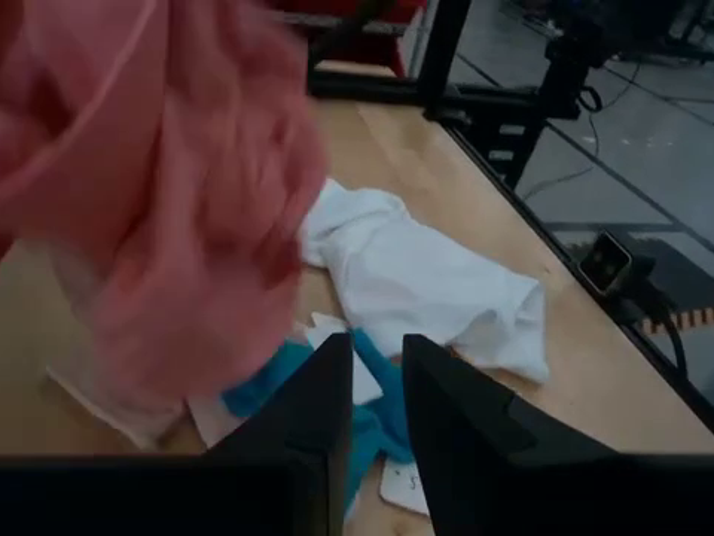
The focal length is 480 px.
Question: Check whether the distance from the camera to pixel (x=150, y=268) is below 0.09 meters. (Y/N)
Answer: N

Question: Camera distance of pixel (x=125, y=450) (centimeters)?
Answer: 24.1 centimeters

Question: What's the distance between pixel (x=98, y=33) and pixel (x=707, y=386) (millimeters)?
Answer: 435 millimeters

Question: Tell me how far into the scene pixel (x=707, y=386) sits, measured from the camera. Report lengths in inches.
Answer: 14.4 inches

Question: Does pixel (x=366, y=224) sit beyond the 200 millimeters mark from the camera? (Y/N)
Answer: Y

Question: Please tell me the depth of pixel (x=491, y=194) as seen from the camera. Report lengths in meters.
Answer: 0.556 meters

